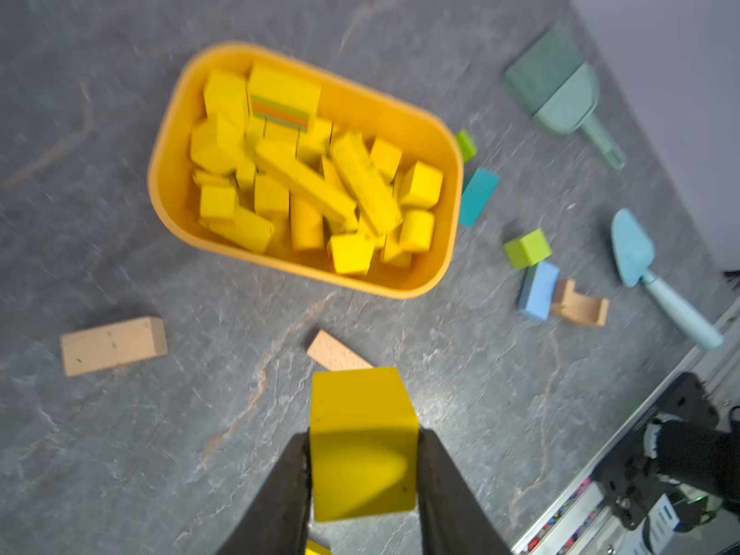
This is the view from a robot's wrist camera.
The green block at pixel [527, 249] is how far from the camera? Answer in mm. around 334 millimetres
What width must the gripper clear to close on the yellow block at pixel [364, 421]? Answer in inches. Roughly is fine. around 1 inch
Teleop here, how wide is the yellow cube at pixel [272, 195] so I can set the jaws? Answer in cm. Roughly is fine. around 3 centimetres
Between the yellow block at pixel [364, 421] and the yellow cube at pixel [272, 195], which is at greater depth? the yellow cube
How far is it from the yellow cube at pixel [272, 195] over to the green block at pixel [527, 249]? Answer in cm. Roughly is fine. around 27 centimetres
